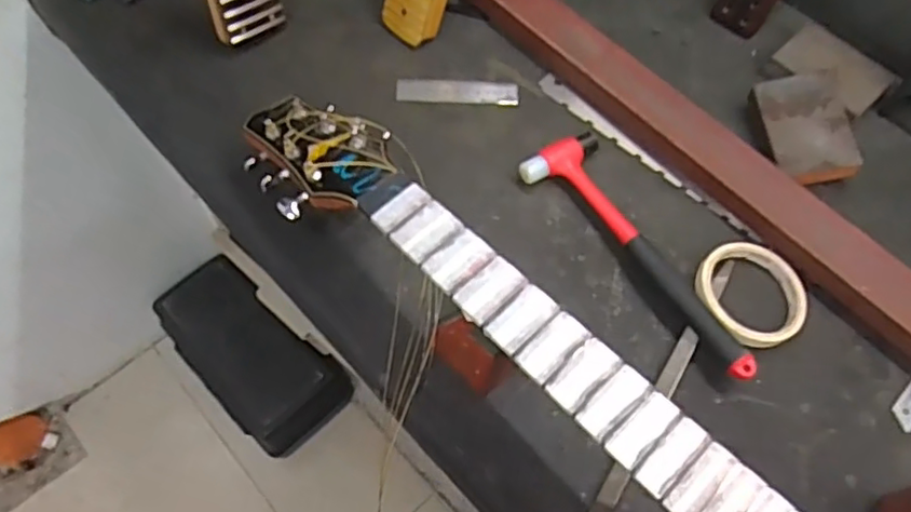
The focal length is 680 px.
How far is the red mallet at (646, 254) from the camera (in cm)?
59.0
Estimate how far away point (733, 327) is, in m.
0.558
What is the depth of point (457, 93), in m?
0.677
